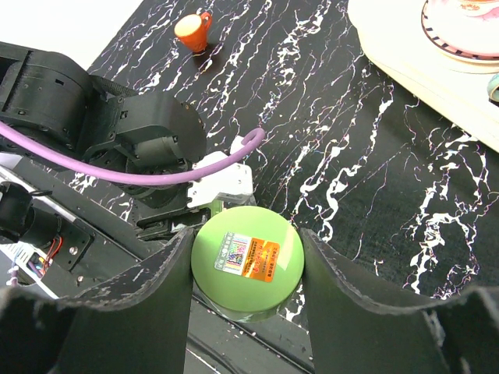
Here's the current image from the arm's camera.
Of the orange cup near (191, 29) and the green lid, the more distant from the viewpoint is the orange cup.
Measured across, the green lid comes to 4.7 cm.
